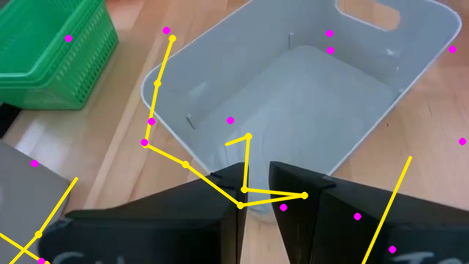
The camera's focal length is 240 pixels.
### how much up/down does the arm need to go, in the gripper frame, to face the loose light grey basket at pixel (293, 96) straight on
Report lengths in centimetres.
up 0.8 centimetres

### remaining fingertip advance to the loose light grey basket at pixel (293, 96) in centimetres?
about 15.3 centimetres

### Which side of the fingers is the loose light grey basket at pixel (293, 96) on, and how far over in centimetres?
right 4.9 centimetres

